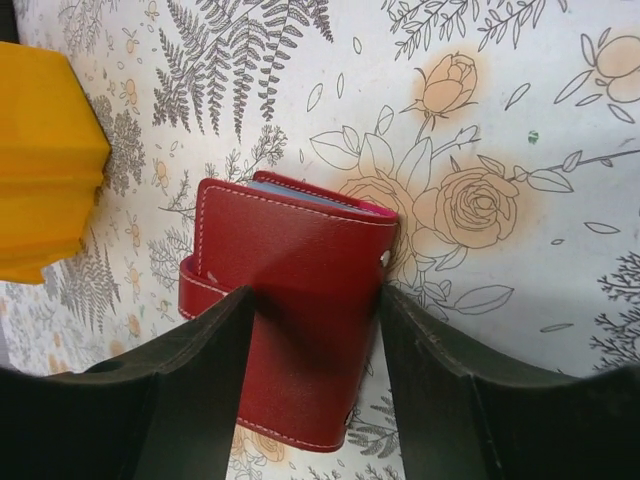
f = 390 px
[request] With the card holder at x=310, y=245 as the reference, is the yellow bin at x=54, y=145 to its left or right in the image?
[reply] left
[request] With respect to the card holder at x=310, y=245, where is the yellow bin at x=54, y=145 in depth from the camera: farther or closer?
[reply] farther
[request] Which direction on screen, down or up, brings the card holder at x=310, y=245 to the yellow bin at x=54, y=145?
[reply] up
